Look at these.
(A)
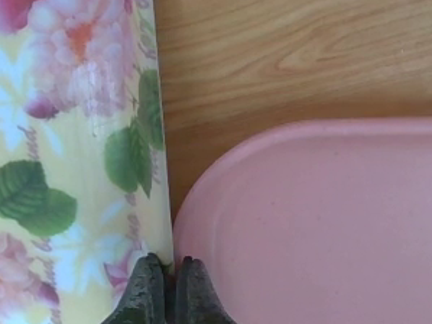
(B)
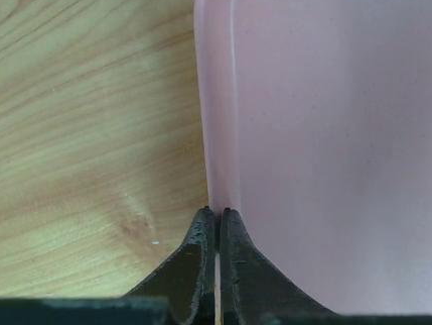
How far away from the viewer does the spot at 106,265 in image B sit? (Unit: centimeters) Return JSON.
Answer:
{"estimate_cm": 17.2}
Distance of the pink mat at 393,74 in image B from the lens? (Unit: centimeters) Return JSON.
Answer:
{"estimate_cm": 13.1}
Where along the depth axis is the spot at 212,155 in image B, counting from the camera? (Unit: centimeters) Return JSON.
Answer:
{"estimate_cm": 14.6}
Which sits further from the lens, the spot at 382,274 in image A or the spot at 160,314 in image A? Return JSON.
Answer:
{"estimate": "spot at 382,274 in image A"}
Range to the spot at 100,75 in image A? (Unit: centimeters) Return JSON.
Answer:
{"estimate_cm": 14.3}
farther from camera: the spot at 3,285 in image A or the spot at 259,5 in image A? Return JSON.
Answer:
{"estimate": "spot at 3,285 in image A"}
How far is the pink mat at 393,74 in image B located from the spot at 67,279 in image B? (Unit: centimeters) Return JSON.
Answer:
{"estimate_cm": 14.3}
